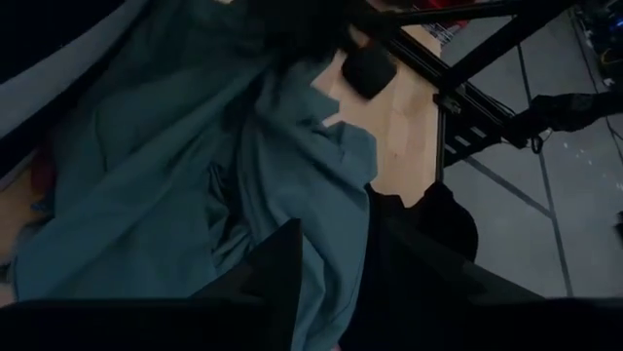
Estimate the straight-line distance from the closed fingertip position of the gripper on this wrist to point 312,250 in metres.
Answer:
0.195

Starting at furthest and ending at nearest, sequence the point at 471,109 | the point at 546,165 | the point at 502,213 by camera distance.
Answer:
the point at 546,165
the point at 502,213
the point at 471,109

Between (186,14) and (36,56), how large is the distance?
159 mm

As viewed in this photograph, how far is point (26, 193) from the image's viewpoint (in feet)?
0.888

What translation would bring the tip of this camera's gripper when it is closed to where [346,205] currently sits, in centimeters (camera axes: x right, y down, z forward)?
(2.4, 0.9, 22.2)

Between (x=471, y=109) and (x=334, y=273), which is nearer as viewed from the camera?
(x=334, y=273)

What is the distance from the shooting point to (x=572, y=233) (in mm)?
2443

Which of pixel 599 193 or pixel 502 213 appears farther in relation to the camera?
pixel 599 193

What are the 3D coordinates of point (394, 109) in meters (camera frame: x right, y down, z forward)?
(0.154, -0.131, 0.601)

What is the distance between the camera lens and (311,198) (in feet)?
1.036

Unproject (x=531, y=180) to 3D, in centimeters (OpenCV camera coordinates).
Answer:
(170.7, 1.7, 244.3)

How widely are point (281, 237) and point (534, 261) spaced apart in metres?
2.483

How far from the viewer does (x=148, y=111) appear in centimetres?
23.7

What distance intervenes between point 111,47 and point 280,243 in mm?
276

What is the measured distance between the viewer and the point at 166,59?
0.296 metres

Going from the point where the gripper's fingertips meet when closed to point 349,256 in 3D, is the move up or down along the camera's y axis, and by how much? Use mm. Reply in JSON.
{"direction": "down", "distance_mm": 57}

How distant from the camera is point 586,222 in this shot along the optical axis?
2628 mm

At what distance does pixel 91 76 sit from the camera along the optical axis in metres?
0.275

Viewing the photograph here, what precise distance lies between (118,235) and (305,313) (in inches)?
6.54

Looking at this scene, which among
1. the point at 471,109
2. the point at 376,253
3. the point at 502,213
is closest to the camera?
the point at 376,253

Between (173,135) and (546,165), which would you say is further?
(546,165)

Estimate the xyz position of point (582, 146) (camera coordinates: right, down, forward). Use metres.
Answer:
(2.845, -0.337, 3.299)

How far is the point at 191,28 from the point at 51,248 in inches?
8.95

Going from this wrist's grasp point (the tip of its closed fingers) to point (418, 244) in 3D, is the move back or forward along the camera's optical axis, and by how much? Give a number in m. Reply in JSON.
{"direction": "back", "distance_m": 0.026}

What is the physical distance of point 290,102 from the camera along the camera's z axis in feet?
1.093

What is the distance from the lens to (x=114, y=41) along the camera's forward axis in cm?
26.1

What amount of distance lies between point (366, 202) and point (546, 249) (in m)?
2.446
